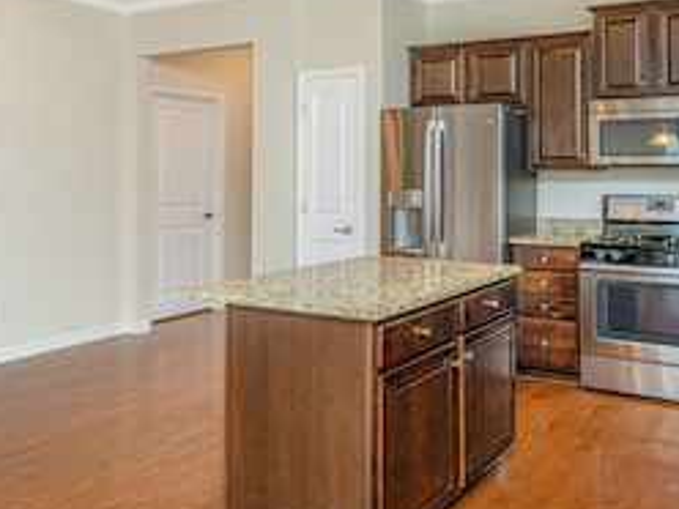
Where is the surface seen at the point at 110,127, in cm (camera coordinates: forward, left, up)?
(613, 189, 108)

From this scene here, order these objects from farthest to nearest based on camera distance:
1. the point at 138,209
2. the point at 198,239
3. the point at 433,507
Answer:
the point at 198,239
the point at 138,209
the point at 433,507

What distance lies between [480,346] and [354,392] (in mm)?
846

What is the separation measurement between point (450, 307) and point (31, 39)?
4232 mm

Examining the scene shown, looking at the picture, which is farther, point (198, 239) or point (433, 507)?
point (198, 239)

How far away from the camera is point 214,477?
11.2 ft

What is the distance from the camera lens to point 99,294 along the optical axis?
6.20 m

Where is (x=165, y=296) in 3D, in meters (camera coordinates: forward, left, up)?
(7.14, 1.64, -0.38)

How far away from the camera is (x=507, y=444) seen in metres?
3.42

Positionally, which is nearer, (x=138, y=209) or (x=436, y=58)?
(x=436, y=58)

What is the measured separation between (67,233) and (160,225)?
1237 millimetres

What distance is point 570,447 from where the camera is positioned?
143 inches

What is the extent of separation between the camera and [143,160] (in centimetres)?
624

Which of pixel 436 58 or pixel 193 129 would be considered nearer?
pixel 436 58

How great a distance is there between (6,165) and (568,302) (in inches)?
161

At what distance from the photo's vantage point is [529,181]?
5.19 meters

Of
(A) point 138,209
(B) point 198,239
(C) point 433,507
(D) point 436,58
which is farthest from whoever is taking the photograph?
(B) point 198,239

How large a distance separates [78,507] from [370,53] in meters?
3.47

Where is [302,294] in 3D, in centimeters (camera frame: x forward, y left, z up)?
(261, 12, -13)

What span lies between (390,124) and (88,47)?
2.62m

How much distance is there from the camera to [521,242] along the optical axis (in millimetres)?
4781

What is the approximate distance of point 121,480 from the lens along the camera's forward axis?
3391mm

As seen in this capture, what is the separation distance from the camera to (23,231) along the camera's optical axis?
18.3 ft
